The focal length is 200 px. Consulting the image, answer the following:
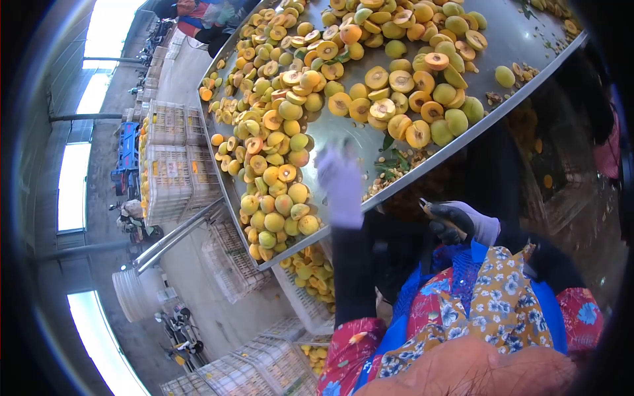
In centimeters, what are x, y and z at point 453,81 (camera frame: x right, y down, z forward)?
(28.4, -25.4, 32.9)

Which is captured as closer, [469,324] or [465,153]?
[469,324]

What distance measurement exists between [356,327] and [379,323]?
0.046m

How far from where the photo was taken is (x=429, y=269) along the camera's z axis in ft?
1.319

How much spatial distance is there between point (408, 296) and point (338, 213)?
187mm

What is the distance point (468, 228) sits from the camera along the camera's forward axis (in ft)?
1.006

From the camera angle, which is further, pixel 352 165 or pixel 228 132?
pixel 228 132

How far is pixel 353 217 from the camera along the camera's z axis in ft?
1.115

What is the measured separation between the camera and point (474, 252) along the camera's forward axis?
24.7 cm

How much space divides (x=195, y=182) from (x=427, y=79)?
1170 mm

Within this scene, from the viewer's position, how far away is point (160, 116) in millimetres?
884

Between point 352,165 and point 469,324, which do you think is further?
point 352,165

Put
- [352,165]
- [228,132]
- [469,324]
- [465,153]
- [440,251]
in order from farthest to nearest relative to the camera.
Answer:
[228,132], [465,153], [440,251], [352,165], [469,324]

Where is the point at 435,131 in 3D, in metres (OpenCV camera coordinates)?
(0.240, -0.143, 0.379)

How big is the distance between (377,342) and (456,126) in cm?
44.7

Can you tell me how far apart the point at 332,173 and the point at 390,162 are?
198 millimetres

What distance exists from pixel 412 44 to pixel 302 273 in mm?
986

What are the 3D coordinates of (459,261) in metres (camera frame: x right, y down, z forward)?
(0.204, 0.099, 0.248)

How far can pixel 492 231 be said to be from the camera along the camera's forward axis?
0.280 meters

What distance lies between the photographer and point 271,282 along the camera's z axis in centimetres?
133.6

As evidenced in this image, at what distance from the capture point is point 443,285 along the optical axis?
27.0 cm

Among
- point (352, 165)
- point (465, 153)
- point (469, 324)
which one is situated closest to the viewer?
point (469, 324)

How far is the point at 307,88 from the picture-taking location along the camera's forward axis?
1.685 ft
